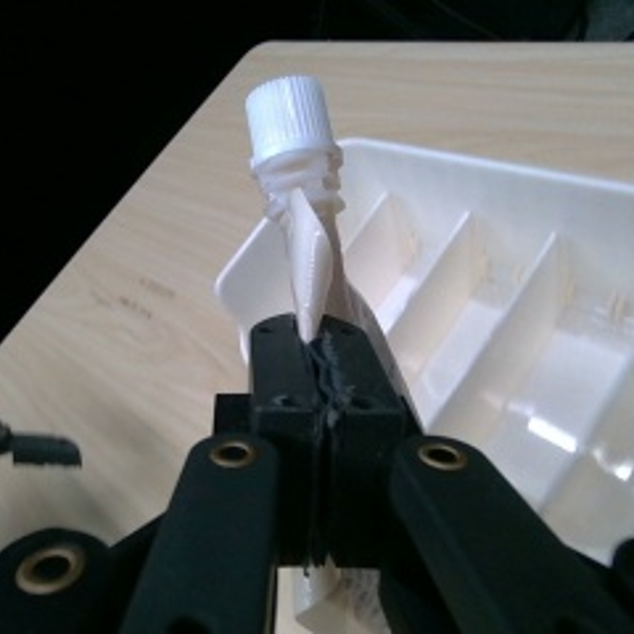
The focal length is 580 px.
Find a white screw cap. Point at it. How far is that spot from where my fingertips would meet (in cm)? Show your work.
Where the fingertips would meet: at (290, 350), depth ≈ 11.2 cm
White screw cap: at (286, 106), depth ≈ 10.0 cm
Forward = object depth - fingertip depth = 10.0 - 11.2 = -1.2 cm
Right of the fingertips ≈ -0.2 cm
Down from the fingertips ≈ -4.3 cm
Straight-line distance = √(forward² + right² + down²) = √((-1.2)² + (-0.2)² + (-4.3)²) = 4.5 cm
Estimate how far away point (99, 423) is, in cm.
44.5
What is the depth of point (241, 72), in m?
0.625
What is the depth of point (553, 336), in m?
0.310
